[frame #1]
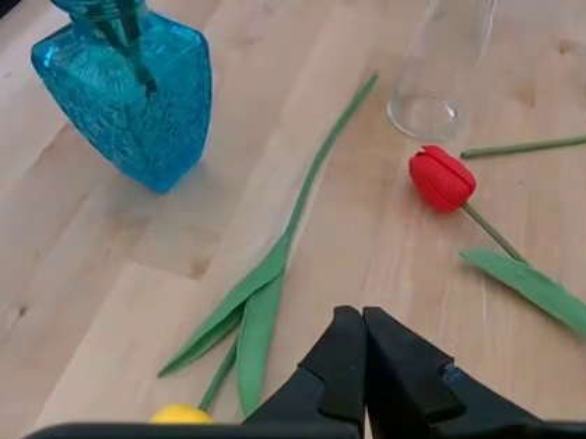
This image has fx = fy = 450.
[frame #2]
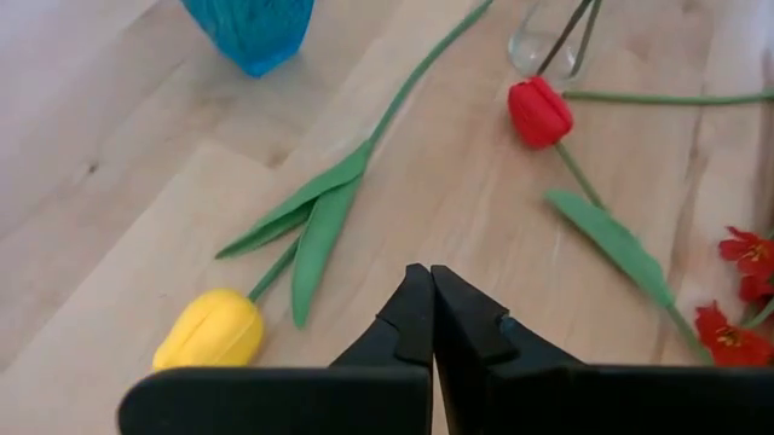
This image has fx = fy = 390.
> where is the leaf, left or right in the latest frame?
Right.
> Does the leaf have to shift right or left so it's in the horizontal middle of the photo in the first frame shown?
Left.
